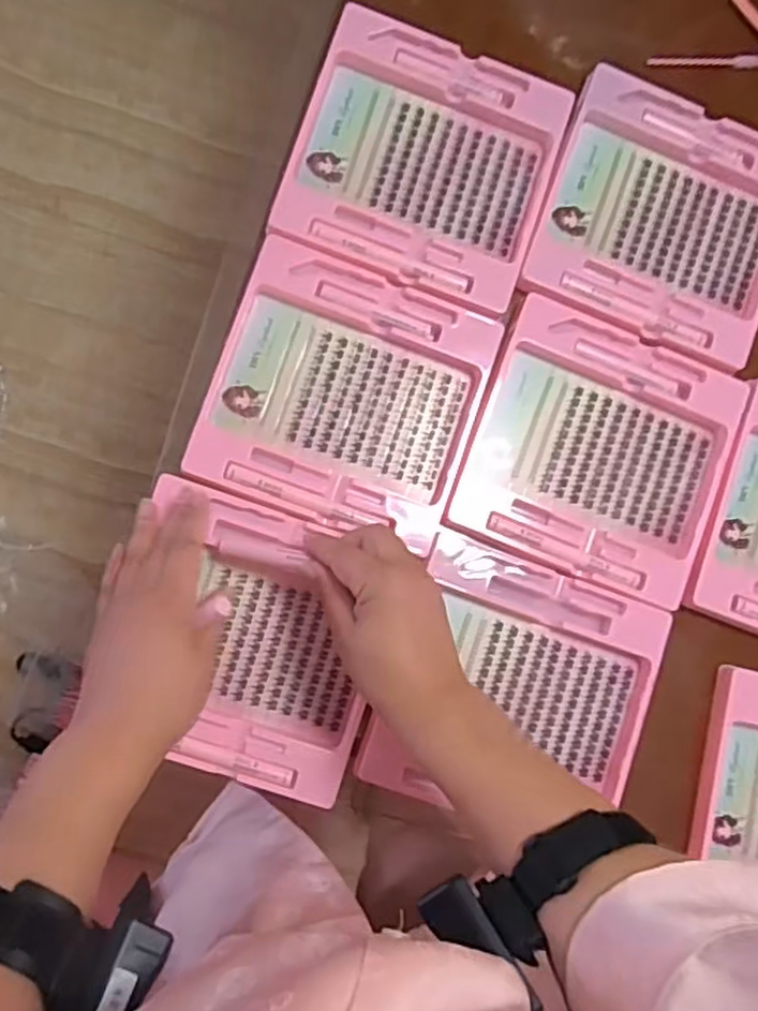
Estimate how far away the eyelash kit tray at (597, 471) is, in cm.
58.6
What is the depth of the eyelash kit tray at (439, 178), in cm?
58.9
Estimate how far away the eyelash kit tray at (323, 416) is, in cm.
56.8
